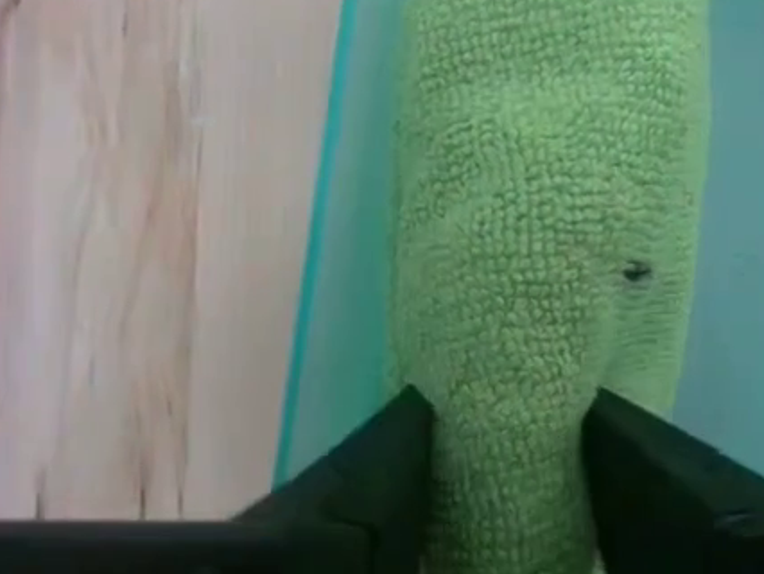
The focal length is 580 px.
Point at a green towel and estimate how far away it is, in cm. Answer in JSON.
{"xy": [553, 128], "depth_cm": 9.5}
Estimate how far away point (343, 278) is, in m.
0.148
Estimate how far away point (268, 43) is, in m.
0.154
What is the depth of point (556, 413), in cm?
8.9
